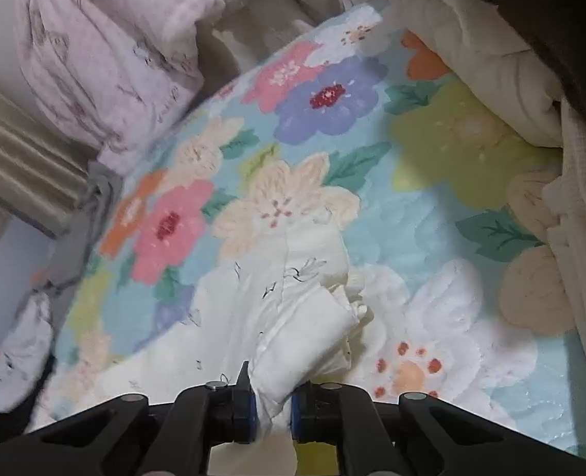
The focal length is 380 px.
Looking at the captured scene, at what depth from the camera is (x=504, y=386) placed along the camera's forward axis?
163 mm

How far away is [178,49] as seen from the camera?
637mm

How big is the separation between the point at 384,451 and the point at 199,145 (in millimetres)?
577

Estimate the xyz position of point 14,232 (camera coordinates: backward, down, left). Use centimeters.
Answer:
(-121.7, -5.3, 108.5)

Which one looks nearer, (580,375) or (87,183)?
(580,375)

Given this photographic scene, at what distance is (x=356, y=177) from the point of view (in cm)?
32.2

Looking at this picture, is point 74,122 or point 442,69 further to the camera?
point 74,122

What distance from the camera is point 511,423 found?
0.492ft

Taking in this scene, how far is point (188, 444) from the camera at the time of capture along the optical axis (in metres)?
0.06

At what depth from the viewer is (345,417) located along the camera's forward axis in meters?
0.08

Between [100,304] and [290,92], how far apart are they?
1.324 feet

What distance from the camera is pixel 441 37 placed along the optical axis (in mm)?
295

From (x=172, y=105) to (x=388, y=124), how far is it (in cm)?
55.1

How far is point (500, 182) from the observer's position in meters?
0.23

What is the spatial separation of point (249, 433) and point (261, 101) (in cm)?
50.8

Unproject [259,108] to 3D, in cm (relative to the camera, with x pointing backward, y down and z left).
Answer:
(-52.7, -18.6, 4.5)

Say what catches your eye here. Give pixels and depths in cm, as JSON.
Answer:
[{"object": "bedspread", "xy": [277, 143], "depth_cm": 43.6}, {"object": "pink-white quilt", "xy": [110, 38], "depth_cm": 66.9}]

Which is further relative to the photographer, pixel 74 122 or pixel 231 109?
pixel 74 122
